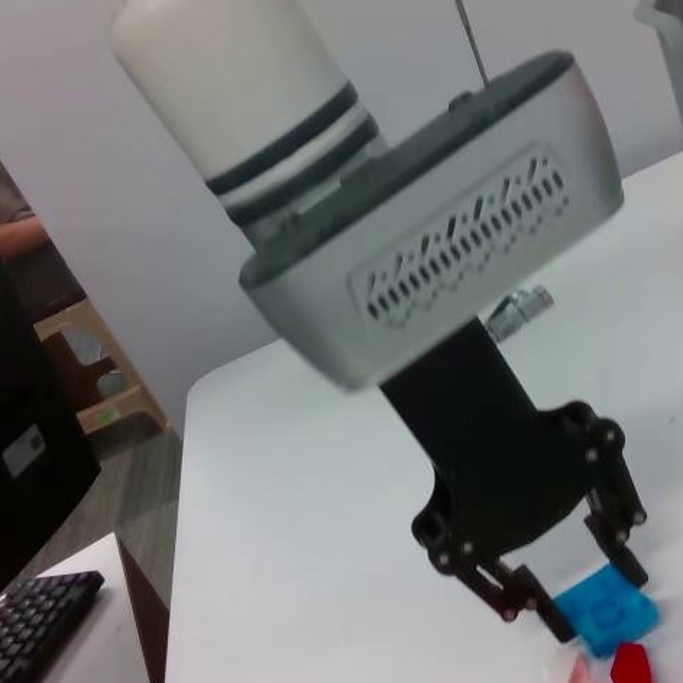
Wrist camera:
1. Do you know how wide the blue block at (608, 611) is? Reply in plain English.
For the blue block at (608, 611), the width is 30 mm.
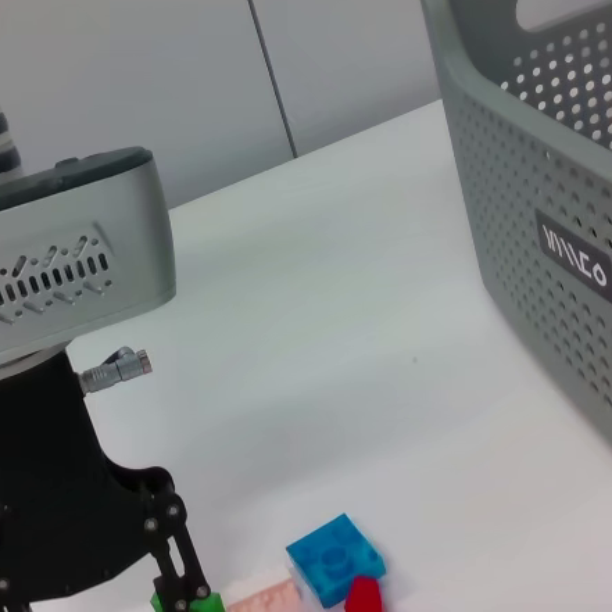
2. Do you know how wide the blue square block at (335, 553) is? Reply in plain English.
For the blue square block at (335, 553), the width is 32 mm.
